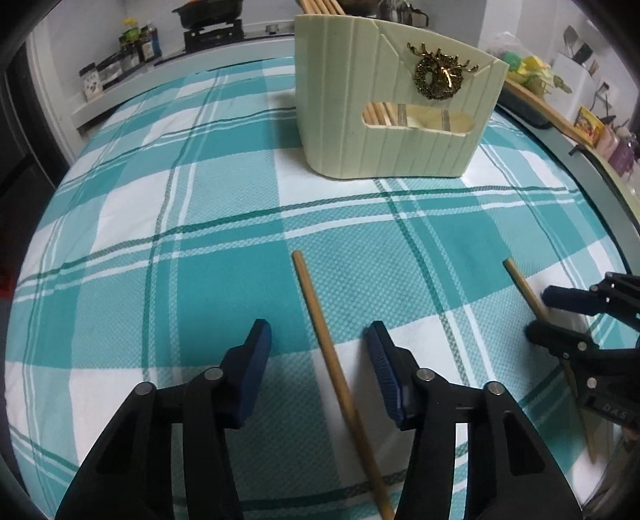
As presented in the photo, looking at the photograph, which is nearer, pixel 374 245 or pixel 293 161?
pixel 374 245

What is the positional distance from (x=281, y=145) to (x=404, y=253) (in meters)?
0.147

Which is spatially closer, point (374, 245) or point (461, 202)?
point (374, 245)

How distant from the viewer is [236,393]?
0.070 metres

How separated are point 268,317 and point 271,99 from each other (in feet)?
0.949

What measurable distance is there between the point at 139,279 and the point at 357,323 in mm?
141

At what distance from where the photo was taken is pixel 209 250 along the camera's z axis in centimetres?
14.6

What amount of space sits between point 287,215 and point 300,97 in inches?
4.37

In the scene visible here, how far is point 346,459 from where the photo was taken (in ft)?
0.288

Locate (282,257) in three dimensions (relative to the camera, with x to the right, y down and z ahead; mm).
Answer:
(-21, -4, 145)

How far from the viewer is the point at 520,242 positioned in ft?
0.520

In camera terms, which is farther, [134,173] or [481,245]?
[134,173]

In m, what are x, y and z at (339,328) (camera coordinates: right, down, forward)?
(0.011, 0.032, 0.122)

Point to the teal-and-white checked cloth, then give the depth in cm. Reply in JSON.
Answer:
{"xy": [160, 224], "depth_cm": 15.7}

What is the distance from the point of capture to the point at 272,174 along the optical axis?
7.26 inches

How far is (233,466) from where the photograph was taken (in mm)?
83

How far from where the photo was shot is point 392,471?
8.3 cm

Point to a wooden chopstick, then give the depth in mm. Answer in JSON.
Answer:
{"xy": [337, 374], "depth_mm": 110}

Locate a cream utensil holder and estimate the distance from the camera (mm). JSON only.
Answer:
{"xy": [383, 104], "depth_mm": 133}

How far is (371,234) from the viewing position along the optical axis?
15.4 centimetres
